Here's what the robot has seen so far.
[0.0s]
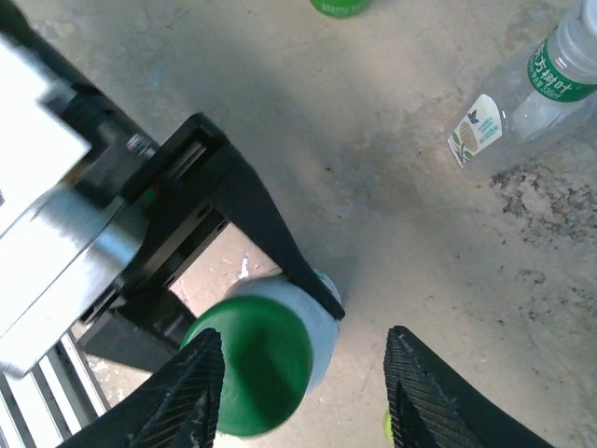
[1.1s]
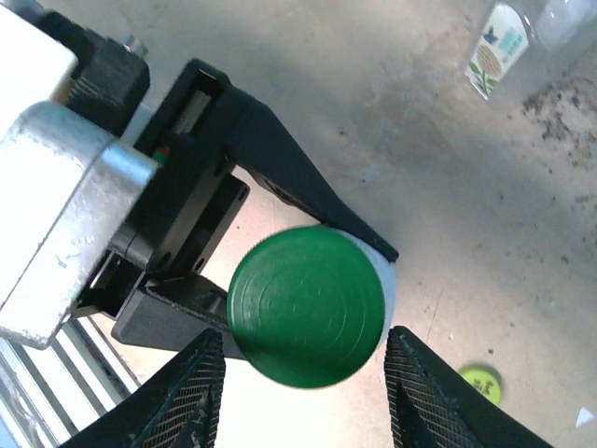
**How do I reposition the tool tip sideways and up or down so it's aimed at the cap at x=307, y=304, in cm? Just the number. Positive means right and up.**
0.1, 1.2

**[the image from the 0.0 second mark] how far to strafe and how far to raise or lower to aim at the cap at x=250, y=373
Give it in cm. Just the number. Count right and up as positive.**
-1.6, -1.7

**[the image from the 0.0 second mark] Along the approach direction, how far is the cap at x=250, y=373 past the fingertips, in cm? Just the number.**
0.6

